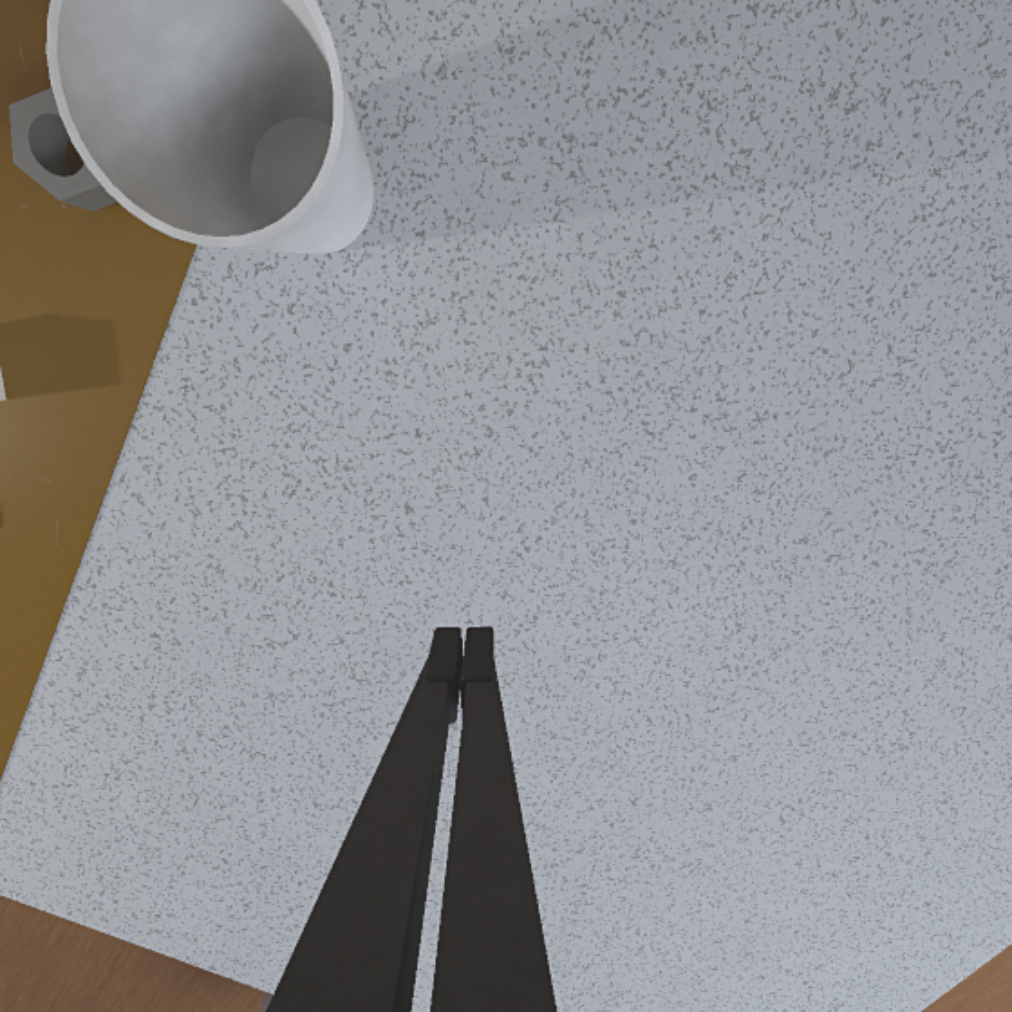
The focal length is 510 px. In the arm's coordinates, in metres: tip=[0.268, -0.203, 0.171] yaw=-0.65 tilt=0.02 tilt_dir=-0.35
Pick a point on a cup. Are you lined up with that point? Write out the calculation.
Cup: at (214, 118)
Spot straight below the gripper: (480, 466)
Error right in the picture ≈ -0.107 m
Error up in the picture ≈ 0.160 m
Picture right, in the arm's axes = (cos(yaw), sin(yaw)) = (cos(-0.65), sin(-0.65)) = (0.796, -0.605)
Picture up, in the arm's axes = (-sin(yaw), cos(yaw)) = (0.605, 0.796)
Move = error right × picture right + error up × picture up = -0.107 × (0.796, -0.605) + 0.160 × (0.605, 0.796) = (0.012, 0.192) m
Goal = tip + move = (0.268, -0.203) + (0.012, 0.192) = (0.280, -0.011) m
Distance to move = √(0.012² + 0.192²) = 0.192 m
Lined up (within 0.02 m)? 0.192 ≥ 0.02, so no
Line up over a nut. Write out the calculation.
Nut: at (47, 152)
Spot straight below the gripper: (480, 466)
Error right in the picture ≈ -0.195 m
Error up in the picture ≈ 0.156 m
Picture right, in the arm's axes = (cos(yaw), sin(yaw)) = (cos(-0.65), sin(-0.65)) = (0.796, -0.605)
Picture up, in the arm's axes = (-sin(yaw), cos(yaw)) = (0.605, 0.796)
Move = error right × picture right + error up × picture up = -0.195 × (0.796, -0.605) + 0.156 × (0.605, 0.796) = (-0.061, 0.242) m
Goal = tip + move = (0.268, -0.203) + (-0.061, 0.242) = (0.207, 0.039) m
Distance to move = √((-0.061)² + 0.242²) = 0.250 m
Lined up to begin with (within 0.02 m)? 0.250 ≥ 0.02, so no
